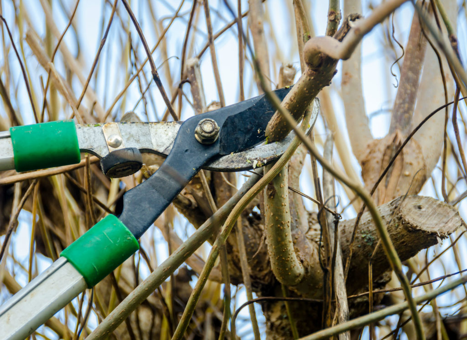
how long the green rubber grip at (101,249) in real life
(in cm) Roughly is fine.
4

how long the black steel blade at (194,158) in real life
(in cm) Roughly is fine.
16

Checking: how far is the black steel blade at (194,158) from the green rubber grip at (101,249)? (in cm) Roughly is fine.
10

